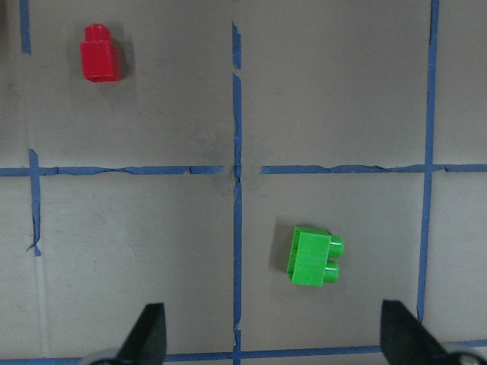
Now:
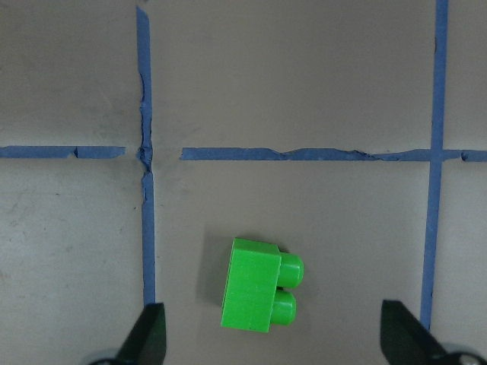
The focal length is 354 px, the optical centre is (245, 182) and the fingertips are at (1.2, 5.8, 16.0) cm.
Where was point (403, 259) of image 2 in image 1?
[407, 238]
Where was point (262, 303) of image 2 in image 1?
[318, 268]
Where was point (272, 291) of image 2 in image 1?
[325, 260]
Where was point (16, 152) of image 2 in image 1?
[149, 170]
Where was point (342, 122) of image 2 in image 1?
[367, 147]
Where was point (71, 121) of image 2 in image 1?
[187, 149]
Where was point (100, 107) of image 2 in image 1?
[207, 139]
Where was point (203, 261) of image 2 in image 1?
[274, 241]
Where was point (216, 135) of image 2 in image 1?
[284, 157]
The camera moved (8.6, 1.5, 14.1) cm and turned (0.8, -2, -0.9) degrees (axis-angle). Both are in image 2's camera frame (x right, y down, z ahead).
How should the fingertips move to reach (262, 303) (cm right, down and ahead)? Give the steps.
Match in image 1: (318, 268)
Lens distortion: small
With the camera's turn undone = (318, 268) rotated by (-0.8, 2, 0.9) degrees = (330, 275)
Shift in x = 330 - 262 = 68 px
Pixels from centre = 330 - 245 = 85 px
Depth = (focal length × move right - pixels from centre × move ahead) / shift = (354 × 8.6 - 85 × 14.1) / 68 = (3044.4 - 1198.5) / 68 = 1845.9 / 68 = 27.1 cm
Right of the camera = (x - centre x) × depth / focal length = (262 - 245) × 27.1 / 354 = 1.3 cm
Down from the camera = (y - centre y) × depth / focal length = (303 - 182) × 27.1 / 354 = 9.3 cm
From the fingertips = (right, down, depth) - fingertips = (1.3, 9.3, 27.1) - (1.2, 5.8, 16.0) = (0.1, 3.5, 11.1) cm
Would the fingertips close on that exact spot? no
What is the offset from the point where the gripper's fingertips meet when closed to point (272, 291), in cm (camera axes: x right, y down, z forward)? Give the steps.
Match in image 1: (325, 260)
Lens distortion: small
With the camera's turn undone = (325, 260) rotated by (-0.8, 2, 0.9) degrees = (337, 267)
Shift in x = 337 - 272 = 65 px
Pixels from centre = 337 - 245 = 92 px
Depth = (focal length × move right - pixels from centre × move ahead) / shift = (354 × 8.6 - 92 × 14.1) / 65 = (3044.4 - 1297.2) / 65 = 1747.2 / 65 = 26.9 cm
Right of the camera = (x - centre x) × depth / focal length = (272 - 245) × 26.9 / 354 = 2.1 cm
Down from the camera = (y - centre y) × depth / focal length = (291 - 182) × 26.9 / 354 = 8.3 cm
From the fingertips = (right, down, depth) - fingertips = (2.1, 8.3, 26.9) - (1.2, 5.8, 16.0) = (0.9, 2.5, 10.9) cm
Would the fingertips close on that exact spot? no
